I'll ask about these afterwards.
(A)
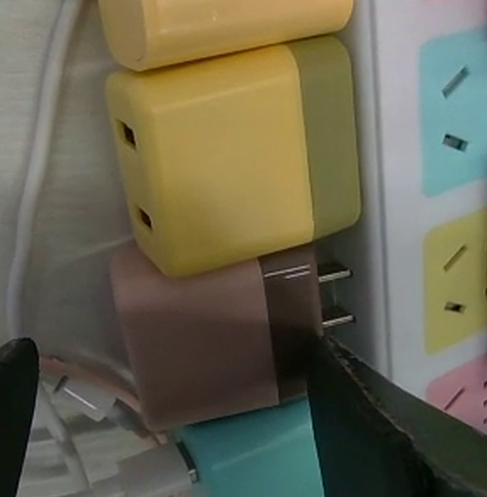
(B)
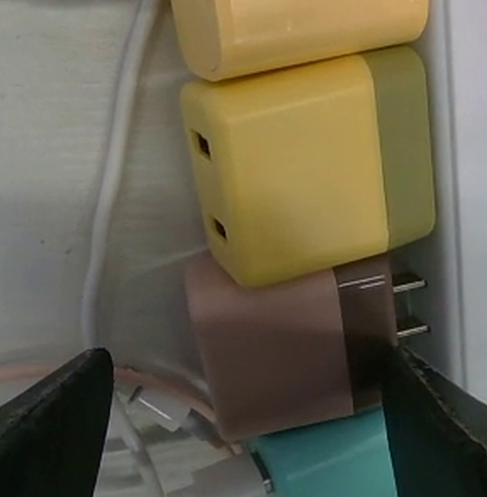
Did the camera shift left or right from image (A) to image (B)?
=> Left.
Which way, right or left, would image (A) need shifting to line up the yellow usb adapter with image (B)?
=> Right.
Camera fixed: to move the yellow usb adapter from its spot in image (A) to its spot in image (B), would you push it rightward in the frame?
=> Yes.
